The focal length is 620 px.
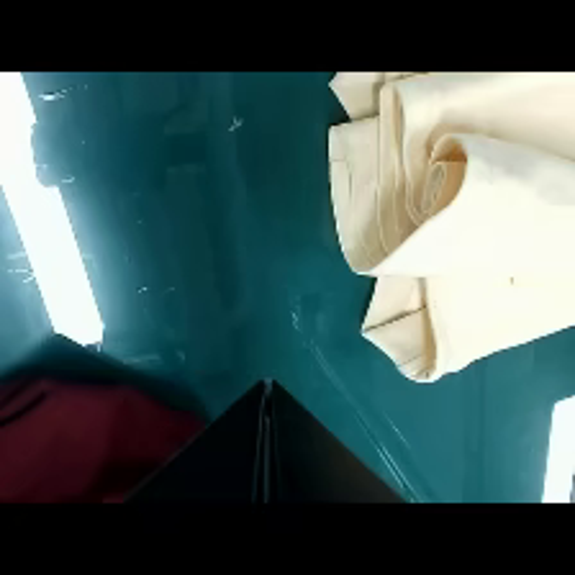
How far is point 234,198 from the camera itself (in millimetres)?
304

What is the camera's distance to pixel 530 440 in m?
0.417

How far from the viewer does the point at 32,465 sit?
0.326m

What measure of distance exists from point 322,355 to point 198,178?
0.124 metres

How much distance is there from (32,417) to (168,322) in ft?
0.278

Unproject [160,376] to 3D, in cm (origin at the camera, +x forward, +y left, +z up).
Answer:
(33.6, 5.8, -4.3)

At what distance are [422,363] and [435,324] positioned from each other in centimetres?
2.6

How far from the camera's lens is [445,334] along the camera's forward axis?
0.352m

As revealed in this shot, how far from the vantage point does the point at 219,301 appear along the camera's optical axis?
1.067ft

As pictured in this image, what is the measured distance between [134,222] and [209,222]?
0.036 meters

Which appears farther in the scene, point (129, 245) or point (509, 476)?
point (509, 476)

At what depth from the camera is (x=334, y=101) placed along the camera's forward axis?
0.296 m

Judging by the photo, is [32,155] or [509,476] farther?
[509,476]

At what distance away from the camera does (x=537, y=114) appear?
302 millimetres

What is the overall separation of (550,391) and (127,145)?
1.004 ft

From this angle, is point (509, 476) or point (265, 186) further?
point (509, 476)

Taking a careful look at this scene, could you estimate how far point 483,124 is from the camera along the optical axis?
0.299 m

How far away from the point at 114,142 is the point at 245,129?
0.061 m

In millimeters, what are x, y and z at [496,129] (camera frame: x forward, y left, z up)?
(301, -112, 82)

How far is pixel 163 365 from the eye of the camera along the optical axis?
33.3cm

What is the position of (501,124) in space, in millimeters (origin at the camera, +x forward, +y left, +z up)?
(301, -114, 85)
